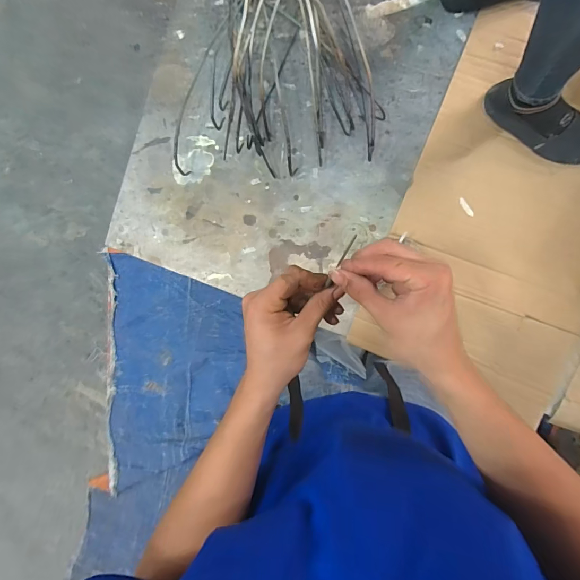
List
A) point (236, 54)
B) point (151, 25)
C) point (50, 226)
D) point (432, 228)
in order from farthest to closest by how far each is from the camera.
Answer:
point (50, 226), point (151, 25), point (432, 228), point (236, 54)

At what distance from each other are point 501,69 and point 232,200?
63.5cm

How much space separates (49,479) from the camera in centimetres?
180.3

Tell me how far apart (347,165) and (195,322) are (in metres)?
0.964

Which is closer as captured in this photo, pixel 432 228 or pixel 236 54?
pixel 236 54

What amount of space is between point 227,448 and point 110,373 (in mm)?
1396

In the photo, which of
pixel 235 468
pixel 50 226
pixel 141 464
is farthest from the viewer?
pixel 141 464

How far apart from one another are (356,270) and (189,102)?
717mm

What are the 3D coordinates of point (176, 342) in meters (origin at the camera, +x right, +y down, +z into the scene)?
(-0.470, 0.210, 1.541)

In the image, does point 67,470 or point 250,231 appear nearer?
point 250,231

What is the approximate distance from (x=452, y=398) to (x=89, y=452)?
5.875 feet

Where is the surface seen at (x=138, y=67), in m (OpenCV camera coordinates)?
(-0.584, -0.855, 1.359)

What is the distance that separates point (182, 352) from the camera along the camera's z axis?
155.6 cm

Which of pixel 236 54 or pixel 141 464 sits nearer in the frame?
pixel 236 54

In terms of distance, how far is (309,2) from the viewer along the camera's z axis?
2.339 ft

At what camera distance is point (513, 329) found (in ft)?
2.768

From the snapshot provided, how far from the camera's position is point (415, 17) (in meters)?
0.772

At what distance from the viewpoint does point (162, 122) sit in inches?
33.61

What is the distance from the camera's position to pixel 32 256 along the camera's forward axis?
4.929 feet

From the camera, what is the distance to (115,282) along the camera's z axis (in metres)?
1.501

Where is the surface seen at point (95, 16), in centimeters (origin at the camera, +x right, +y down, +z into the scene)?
(-72.0, -101.0, 128.9)

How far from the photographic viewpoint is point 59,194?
58.55 inches

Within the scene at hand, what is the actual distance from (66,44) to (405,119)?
1343 millimetres
